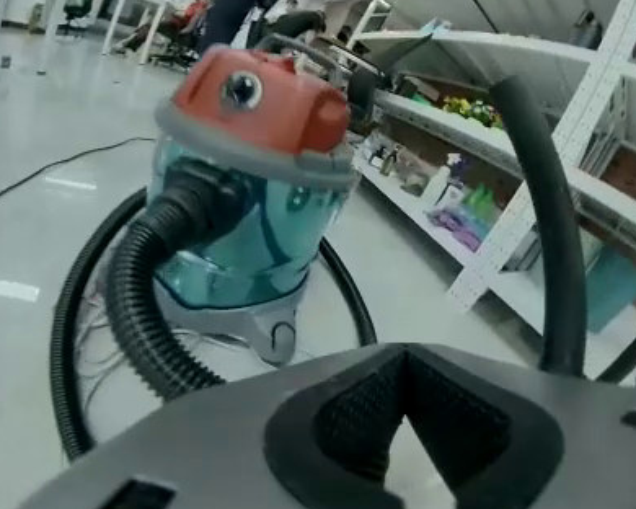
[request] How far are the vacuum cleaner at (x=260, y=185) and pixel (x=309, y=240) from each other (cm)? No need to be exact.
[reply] 12 cm
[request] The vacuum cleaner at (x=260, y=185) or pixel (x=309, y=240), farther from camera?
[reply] pixel (x=309, y=240)
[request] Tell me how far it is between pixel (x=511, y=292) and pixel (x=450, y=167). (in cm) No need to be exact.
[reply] 65 cm
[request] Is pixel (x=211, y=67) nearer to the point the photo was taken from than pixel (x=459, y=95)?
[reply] yep
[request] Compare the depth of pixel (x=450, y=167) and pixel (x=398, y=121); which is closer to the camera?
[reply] pixel (x=450, y=167)
